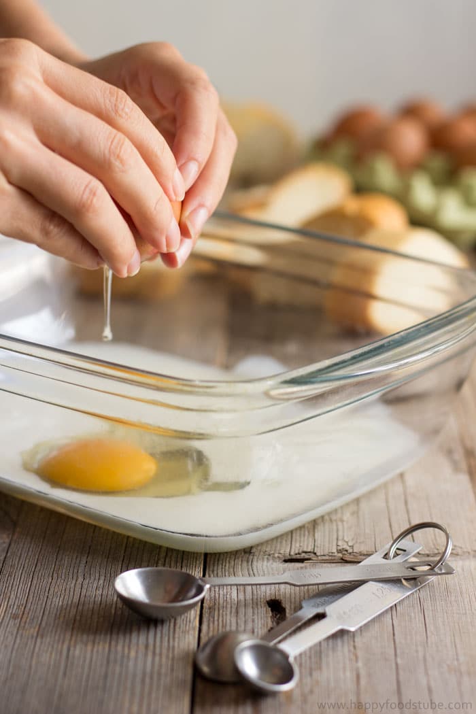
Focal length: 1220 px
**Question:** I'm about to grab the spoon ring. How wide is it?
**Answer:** 0.023 m.

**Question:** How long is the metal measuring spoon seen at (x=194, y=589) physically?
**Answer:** 0.124 m.

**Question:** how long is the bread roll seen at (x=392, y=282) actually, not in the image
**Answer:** 0.080 m.

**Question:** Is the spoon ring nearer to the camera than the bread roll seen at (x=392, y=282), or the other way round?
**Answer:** The spoon ring.

